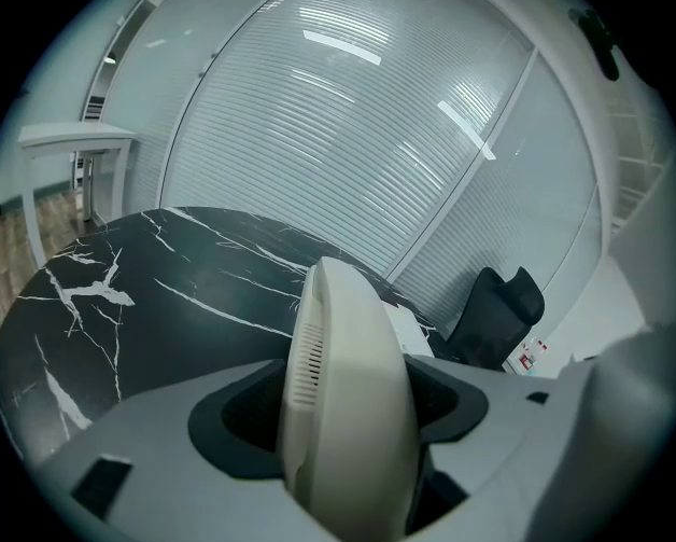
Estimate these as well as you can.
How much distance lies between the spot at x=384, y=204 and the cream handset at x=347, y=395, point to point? Around 58 cm.
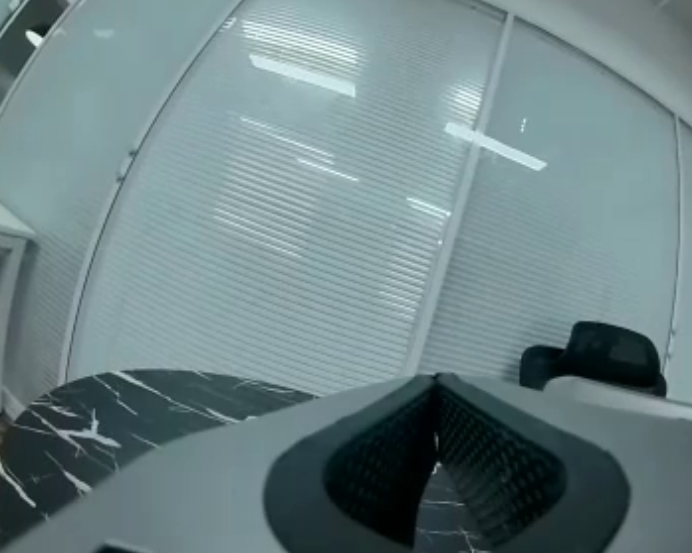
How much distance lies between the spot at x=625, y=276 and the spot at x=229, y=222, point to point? Around 142 cm.
